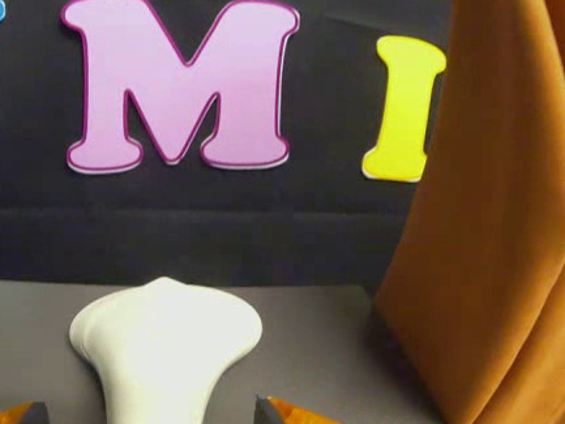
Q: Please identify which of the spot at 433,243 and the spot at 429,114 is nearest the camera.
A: spot at 433,243
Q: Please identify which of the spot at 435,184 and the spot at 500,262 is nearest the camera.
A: spot at 500,262
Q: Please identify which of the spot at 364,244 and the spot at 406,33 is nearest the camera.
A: spot at 406,33
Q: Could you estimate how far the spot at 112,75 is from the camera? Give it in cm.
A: 61.1
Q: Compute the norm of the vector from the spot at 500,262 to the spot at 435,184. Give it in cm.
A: 6.9
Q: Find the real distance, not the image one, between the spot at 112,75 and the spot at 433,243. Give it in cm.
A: 57.0
